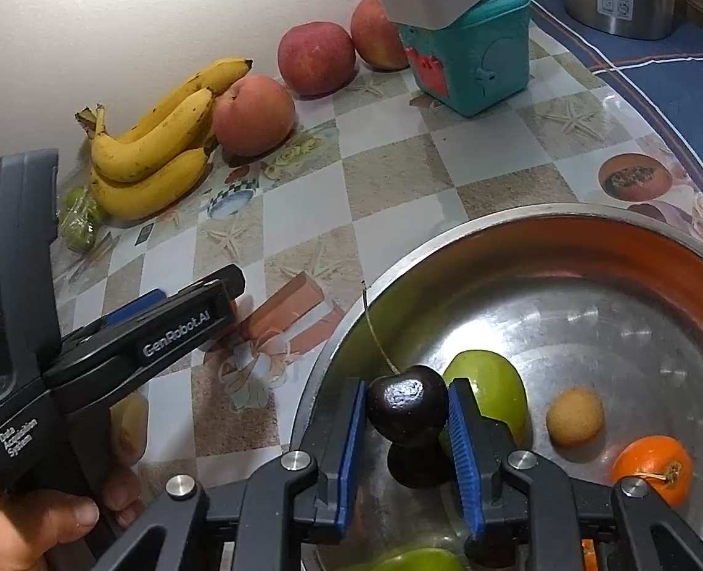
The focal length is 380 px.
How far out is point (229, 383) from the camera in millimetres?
223

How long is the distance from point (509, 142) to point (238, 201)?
0.210 m

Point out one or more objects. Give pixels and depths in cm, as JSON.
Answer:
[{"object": "steel bowl", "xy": [590, 214], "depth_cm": 14.8}, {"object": "dark cherry", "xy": [405, 402], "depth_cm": 11.2}, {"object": "small orange fruit", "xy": [652, 464], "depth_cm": 9.6}]

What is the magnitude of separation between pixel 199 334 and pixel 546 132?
23.9cm

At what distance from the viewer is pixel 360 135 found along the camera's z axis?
27.7cm

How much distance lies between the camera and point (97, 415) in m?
0.104

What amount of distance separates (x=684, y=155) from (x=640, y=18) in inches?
7.27

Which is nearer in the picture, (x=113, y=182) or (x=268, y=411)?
(x=268, y=411)

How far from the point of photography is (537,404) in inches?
6.01

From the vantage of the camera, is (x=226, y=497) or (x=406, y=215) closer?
(x=226, y=497)

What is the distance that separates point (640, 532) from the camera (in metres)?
0.044

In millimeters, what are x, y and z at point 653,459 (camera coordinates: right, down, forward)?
(112, 67, 98)

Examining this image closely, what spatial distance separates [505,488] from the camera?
0.228ft

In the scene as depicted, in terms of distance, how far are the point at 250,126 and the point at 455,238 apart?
0.663 feet

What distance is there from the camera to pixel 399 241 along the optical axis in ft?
0.714

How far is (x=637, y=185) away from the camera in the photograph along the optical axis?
175 millimetres

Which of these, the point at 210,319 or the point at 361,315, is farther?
the point at 361,315

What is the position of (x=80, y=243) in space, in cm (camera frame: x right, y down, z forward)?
(-33.3, -5.1, 37.3)
